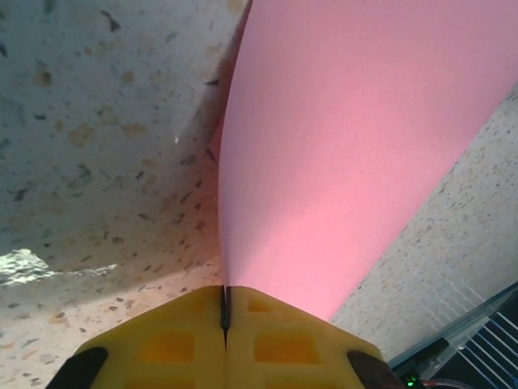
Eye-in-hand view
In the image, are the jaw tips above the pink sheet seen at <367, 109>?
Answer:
No
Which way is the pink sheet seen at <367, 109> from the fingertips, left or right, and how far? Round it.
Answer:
Right: 4 cm
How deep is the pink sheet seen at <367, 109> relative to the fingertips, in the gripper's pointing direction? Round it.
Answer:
3 cm
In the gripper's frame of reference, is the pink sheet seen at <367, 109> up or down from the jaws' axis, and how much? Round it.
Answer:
Up: 4 cm
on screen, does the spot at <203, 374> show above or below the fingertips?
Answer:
Below
